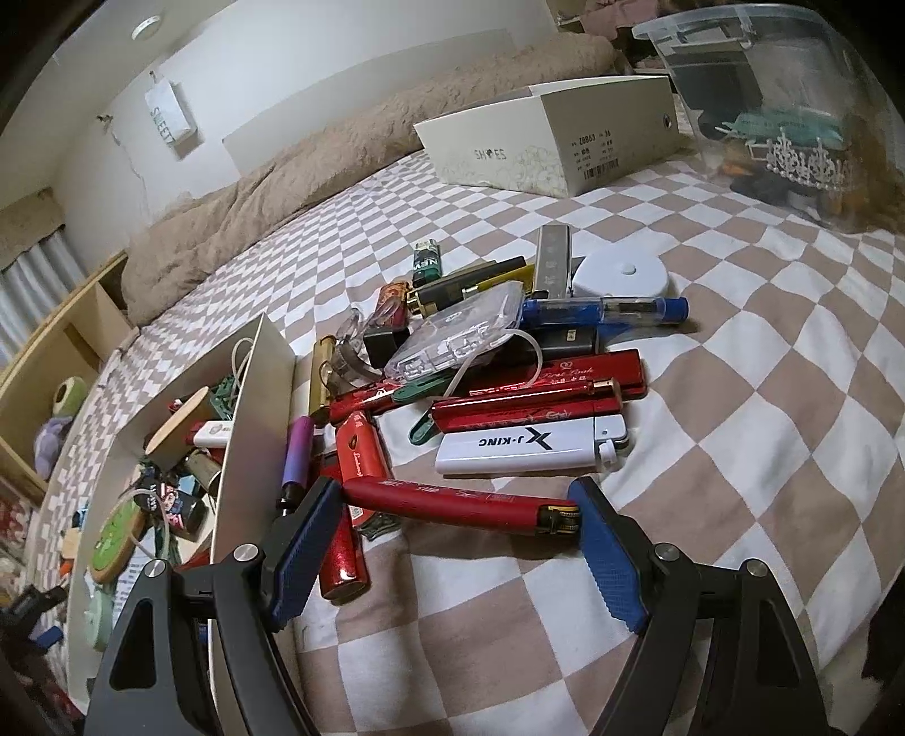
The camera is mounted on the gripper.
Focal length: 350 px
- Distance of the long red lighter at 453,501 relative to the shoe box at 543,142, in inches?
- Close to 13.1in.
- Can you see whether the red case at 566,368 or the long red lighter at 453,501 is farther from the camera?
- The red case sits farther back.
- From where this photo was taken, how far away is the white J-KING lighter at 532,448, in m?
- 0.128m or so.
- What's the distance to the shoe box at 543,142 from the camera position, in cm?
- Looks like 27.1cm.
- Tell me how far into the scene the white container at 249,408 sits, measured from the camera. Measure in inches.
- 6.8in.
